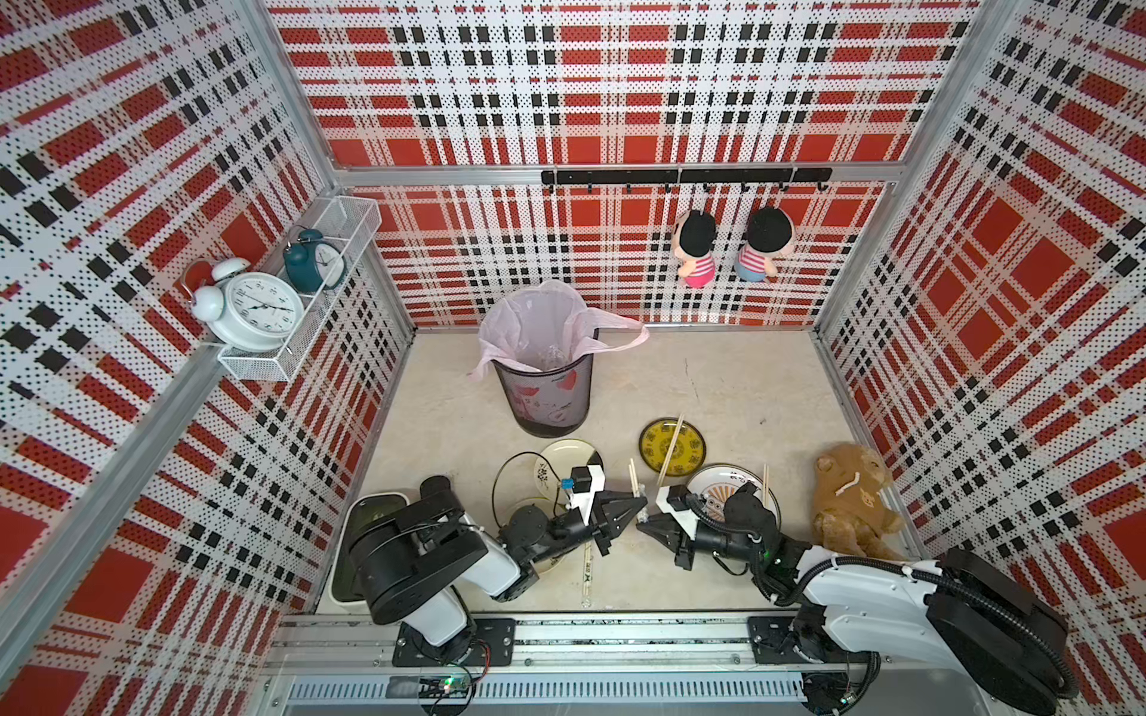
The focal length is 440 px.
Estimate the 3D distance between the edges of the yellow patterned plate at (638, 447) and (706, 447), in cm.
15.3
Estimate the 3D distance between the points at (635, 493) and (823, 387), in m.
0.66
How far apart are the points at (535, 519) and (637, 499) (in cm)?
17.5
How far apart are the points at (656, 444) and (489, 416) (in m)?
0.41
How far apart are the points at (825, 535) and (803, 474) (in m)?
0.18
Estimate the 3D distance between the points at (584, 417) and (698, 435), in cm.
26.9
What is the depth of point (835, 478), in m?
0.84
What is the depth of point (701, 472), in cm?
92.8
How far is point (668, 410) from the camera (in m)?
1.06
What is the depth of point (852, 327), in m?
1.15
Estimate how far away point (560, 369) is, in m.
0.80
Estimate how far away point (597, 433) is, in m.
1.02
